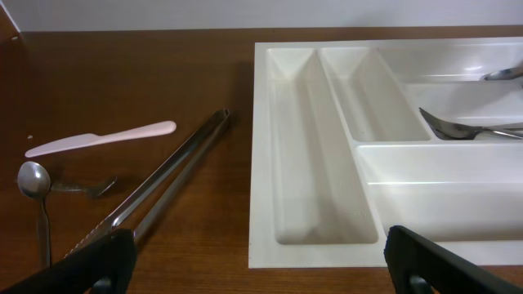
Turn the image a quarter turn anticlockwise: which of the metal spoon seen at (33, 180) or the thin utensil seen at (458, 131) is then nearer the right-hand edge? the metal spoon
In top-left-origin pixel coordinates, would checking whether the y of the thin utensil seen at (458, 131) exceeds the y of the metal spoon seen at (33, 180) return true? no
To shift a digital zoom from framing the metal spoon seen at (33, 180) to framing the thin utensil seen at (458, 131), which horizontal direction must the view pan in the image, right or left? right
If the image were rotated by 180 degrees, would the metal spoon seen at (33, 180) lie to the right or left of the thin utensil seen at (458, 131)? right
